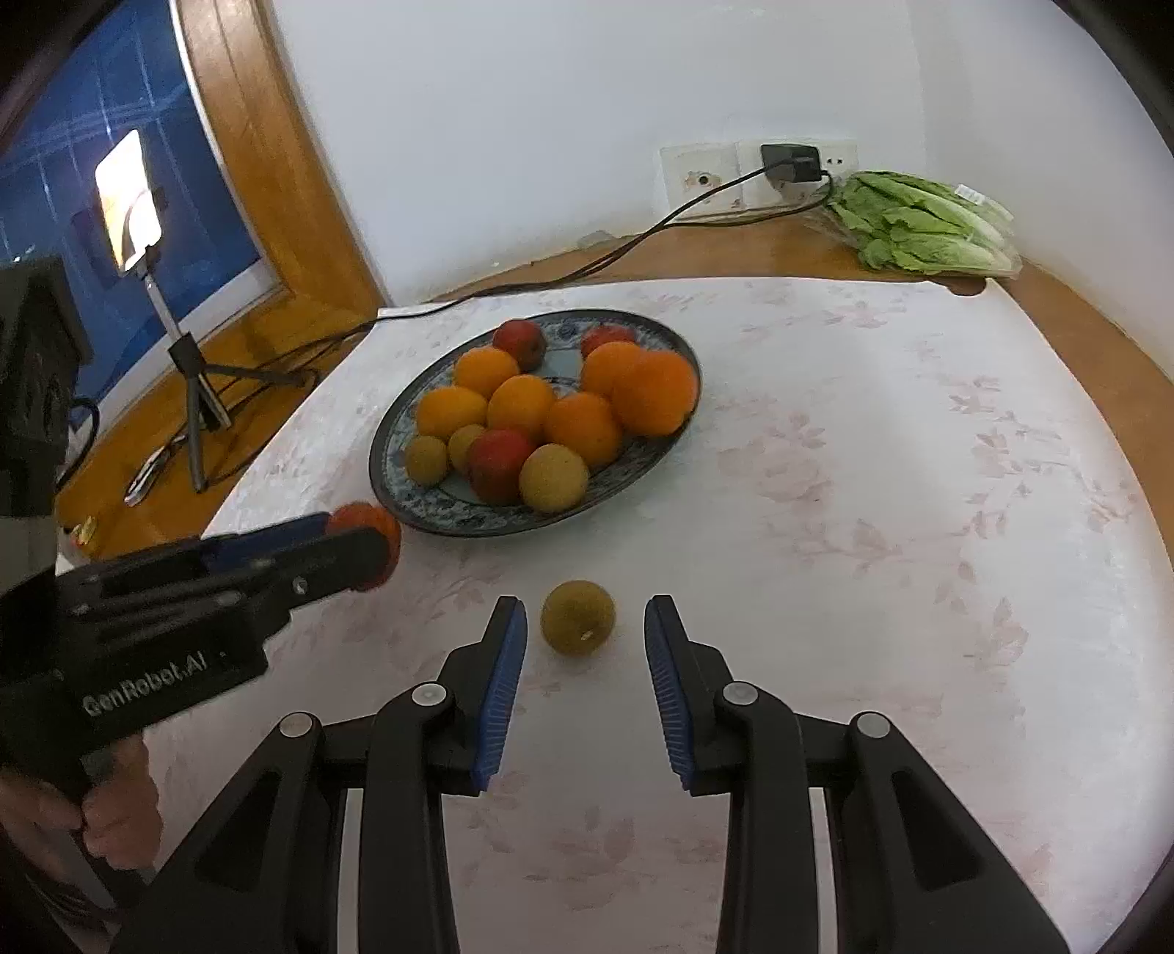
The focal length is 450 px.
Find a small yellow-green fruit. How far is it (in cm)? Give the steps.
Location: (425, 455)
Opposite edges: (427, 436), (427, 486)
Apparent span = 486 - 436 = 50 px
Actual span ≈ 2.4 cm
Distance from the camera = focal length * actual span / apparent span = 450 * 2.4 / 50 = 21.6 cm
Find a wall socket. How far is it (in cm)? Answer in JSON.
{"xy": [698, 166], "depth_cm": 38.6}
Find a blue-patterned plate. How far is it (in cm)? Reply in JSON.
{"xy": [450, 508], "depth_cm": 19.8}
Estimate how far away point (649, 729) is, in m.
0.12
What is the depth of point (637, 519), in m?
0.18
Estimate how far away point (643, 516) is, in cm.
18.0
